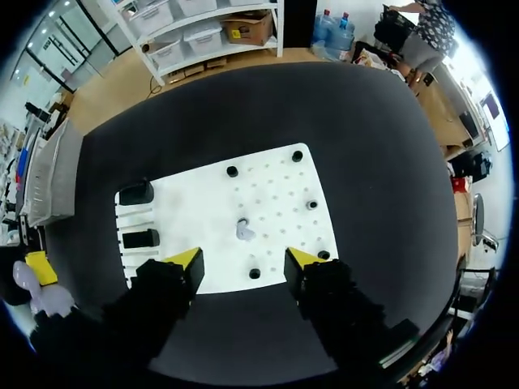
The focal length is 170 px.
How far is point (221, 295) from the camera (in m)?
0.178
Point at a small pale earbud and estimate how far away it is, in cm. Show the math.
Location: (242, 229)
Edge pixels: (238, 220), (248, 240)
Apparent span = √((248 - 238)² + (240 - 220)²) = 22 px
True span ≈ 2.2 cm
Distance = focal length × true span / apparent span = 170 × 2.2 / 22 = 17.0 cm
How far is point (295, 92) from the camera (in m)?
0.233
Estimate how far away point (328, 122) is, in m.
0.217
